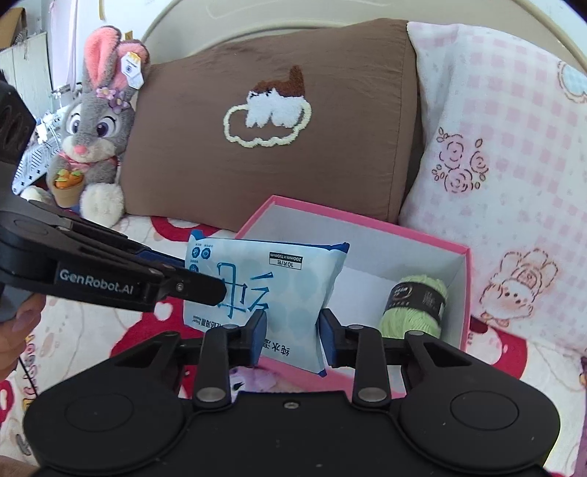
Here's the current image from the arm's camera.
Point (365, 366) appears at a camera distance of 7.0 cm.
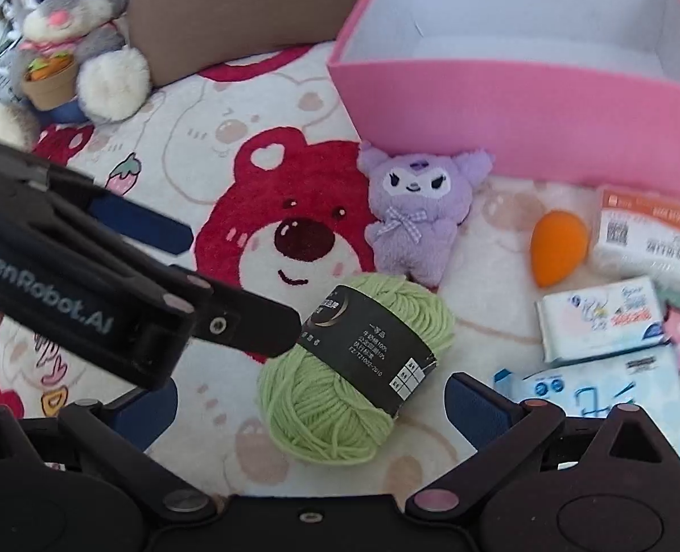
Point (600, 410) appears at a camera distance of 19.7 cm.
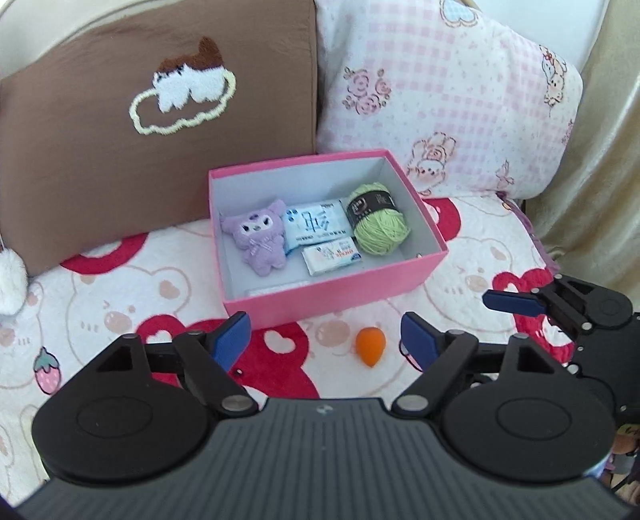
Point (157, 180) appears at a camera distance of 37.5 cm.
